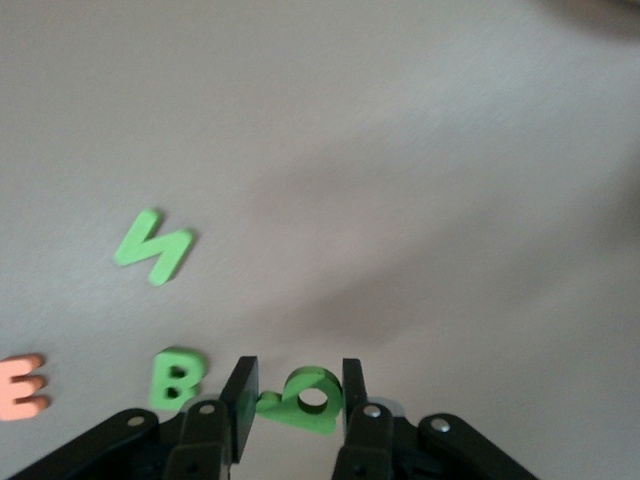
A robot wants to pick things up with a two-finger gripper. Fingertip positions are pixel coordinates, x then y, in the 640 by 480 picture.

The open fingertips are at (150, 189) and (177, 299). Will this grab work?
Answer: Yes

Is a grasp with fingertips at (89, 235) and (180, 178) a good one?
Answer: No

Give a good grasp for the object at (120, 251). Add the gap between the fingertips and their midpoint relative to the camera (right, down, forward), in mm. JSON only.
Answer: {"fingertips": [[113, 221], [200, 271]], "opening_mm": 53, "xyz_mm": [-89, 1, 207]}

